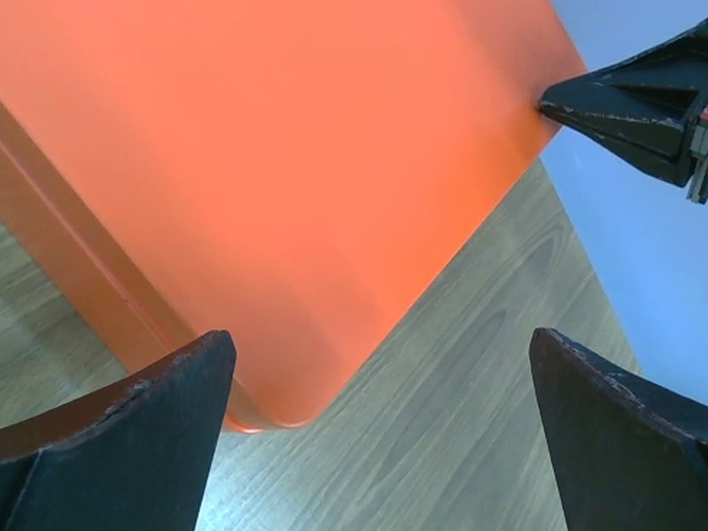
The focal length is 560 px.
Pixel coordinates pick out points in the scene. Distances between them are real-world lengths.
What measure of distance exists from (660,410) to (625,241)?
1.538 feet

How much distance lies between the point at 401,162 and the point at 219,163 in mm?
80

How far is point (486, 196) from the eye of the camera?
0.255 metres

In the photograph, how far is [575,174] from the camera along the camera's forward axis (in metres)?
0.502

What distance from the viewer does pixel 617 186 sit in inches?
19.10

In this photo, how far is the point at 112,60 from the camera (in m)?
0.164

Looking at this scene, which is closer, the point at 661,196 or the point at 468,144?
the point at 468,144

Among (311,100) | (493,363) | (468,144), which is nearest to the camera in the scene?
(311,100)

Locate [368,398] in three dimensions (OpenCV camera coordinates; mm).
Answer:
(8, 69, 286)

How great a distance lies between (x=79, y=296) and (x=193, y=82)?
0.274ft

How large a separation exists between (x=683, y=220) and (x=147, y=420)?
19.36 inches

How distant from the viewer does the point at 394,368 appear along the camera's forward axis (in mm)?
302

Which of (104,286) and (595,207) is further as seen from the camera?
(595,207)

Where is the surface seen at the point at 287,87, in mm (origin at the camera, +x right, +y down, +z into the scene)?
(-23, -63, 200)

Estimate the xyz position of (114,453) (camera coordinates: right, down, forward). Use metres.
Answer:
(-0.038, 0.030, 0.089)

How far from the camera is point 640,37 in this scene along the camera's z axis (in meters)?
0.420

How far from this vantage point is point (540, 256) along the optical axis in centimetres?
41.6

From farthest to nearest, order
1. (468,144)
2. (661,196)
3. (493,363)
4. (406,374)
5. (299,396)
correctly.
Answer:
(661,196), (493,363), (406,374), (468,144), (299,396)

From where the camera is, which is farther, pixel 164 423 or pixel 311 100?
pixel 311 100

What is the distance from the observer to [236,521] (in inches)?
9.06

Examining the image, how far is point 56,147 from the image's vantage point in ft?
0.492

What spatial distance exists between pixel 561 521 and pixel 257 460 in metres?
0.240

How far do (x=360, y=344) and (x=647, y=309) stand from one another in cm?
43.8
